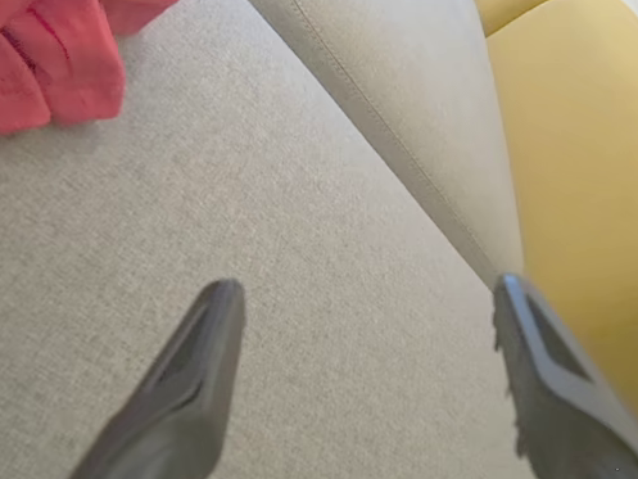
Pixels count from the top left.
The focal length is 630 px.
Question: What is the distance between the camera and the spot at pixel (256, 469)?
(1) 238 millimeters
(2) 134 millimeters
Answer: (1) 238 millimeters

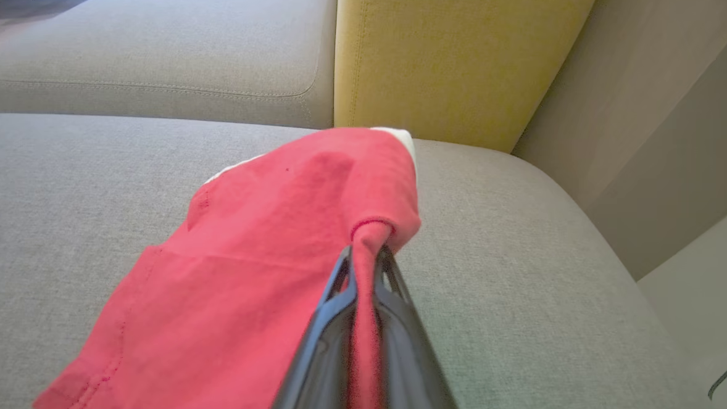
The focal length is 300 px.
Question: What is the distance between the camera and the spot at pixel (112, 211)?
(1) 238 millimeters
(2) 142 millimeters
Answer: (1) 238 millimeters

